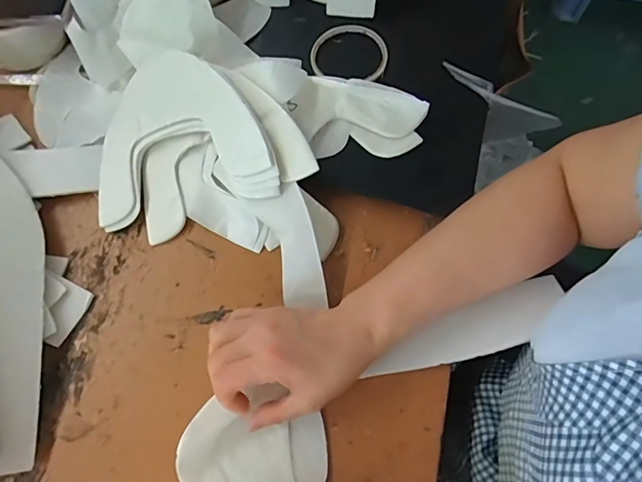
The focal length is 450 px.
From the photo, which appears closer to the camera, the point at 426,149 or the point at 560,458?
the point at 560,458

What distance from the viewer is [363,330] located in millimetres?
353

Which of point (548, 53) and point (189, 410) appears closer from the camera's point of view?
point (189, 410)

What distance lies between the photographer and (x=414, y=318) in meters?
0.36

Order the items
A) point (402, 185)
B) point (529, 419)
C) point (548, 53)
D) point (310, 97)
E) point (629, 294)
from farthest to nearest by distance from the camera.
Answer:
point (548, 53) → point (402, 185) → point (310, 97) → point (529, 419) → point (629, 294)

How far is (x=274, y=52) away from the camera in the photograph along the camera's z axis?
0.51 meters

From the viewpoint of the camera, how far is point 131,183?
457mm

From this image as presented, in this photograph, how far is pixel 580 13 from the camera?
4.384 feet

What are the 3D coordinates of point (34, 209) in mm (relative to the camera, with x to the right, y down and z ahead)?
(-287, -32, 449)

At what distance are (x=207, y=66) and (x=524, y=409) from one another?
418mm

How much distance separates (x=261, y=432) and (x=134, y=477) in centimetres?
11.1

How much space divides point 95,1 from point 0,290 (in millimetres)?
319

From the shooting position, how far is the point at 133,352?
412 millimetres

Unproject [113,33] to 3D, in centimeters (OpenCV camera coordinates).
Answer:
(-23.1, -23.0, 49.8)

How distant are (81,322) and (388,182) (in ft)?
1.15

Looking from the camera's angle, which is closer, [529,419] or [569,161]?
[529,419]

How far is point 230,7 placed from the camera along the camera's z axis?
539mm

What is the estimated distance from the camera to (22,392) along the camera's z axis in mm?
379

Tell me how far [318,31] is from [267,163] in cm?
19.9

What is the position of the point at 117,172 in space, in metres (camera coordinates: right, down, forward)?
(-0.210, -0.070, 0.463)

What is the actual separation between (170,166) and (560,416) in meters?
0.40

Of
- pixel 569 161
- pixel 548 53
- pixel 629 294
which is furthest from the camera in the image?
pixel 548 53

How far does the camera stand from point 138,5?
19.19 inches
